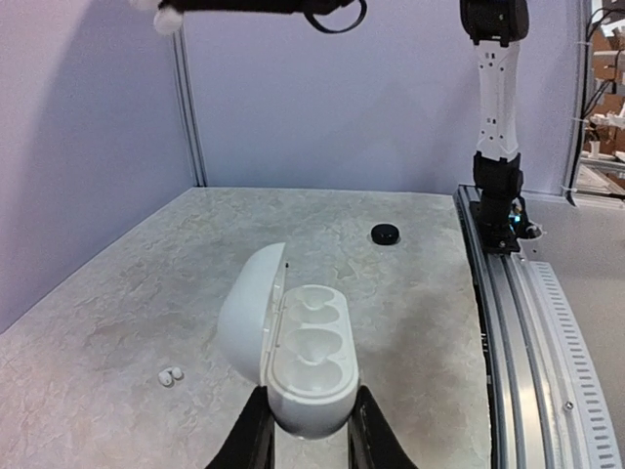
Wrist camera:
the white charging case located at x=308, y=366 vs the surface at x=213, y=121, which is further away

The surface at x=213, y=121.

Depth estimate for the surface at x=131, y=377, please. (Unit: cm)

32.7 cm.

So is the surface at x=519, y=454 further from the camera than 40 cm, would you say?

No.

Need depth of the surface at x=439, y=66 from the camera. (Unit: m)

0.648 m.

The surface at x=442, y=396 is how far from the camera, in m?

0.284 m.

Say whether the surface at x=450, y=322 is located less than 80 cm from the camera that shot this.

Yes.

